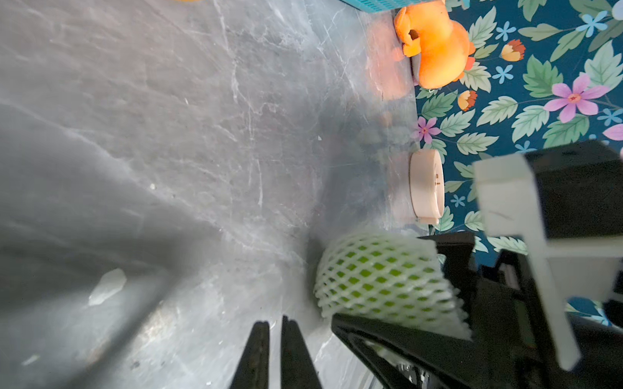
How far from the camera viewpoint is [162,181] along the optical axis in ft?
0.341

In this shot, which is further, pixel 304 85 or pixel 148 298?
pixel 304 85

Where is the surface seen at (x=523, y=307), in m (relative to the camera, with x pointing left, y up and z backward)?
(-0.106, -0.053, -0.146)

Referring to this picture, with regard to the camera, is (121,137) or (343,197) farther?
(343,197)

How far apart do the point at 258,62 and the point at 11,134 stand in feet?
0.416

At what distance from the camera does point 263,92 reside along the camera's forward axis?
0.534ft

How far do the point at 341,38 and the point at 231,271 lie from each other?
251 mm

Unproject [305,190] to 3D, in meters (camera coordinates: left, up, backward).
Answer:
(0.006, 0.003, -0.200)

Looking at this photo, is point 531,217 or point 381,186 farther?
point 381,186

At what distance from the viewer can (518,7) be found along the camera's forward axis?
545mm

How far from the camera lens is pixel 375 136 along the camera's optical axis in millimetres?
353

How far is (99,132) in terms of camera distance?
0.277 feet

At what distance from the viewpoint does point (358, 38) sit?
12.59 inches

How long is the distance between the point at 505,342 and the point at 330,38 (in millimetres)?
250

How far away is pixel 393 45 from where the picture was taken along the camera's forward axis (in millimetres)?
465

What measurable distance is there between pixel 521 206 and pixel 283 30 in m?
0.174

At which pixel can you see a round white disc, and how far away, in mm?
[425,188], 501 mm

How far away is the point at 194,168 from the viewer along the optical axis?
11.8cm
